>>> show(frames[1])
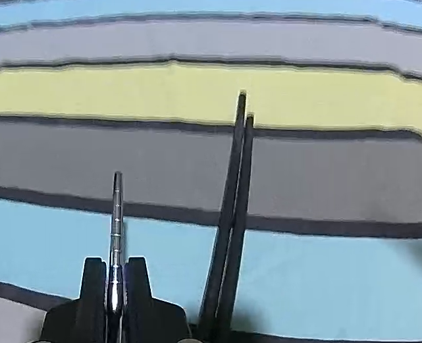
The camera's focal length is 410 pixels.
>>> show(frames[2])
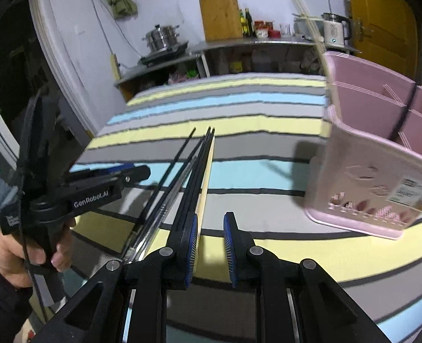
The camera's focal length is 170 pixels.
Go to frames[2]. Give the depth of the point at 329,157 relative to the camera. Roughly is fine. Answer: approx. 106 mm
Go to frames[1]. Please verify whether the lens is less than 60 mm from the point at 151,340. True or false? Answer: false
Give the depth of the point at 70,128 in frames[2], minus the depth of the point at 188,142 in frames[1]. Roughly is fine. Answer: 1350 mm
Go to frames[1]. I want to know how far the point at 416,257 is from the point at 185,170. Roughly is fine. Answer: approx. 116 mm
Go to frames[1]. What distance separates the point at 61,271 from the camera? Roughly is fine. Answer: approx. 164 mm
